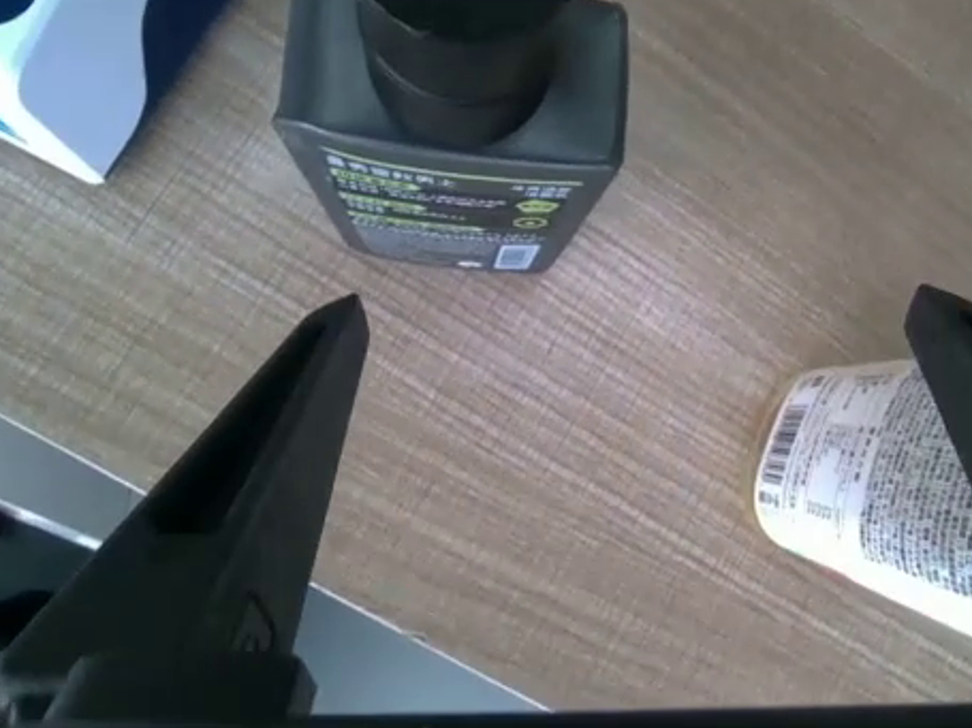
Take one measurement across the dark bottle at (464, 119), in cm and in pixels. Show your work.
Physical size ~ 6.3 cm
Opposite edges: (274, 119), (624, 119)
Size in pixels = 624 - 274 = 350 px
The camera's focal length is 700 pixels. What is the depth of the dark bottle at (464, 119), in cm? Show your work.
Depth = focal length * physical size / size in pixels = 700 * 6.3 / 350 = 12.6 cm
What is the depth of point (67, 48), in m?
0.169
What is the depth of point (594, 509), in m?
0.231
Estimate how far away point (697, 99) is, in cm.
24.9
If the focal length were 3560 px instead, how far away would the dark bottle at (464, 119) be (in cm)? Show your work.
Depth = focal length * physical size / size in pixels = 3560 * 6.3 / 350 = 64.1 cm
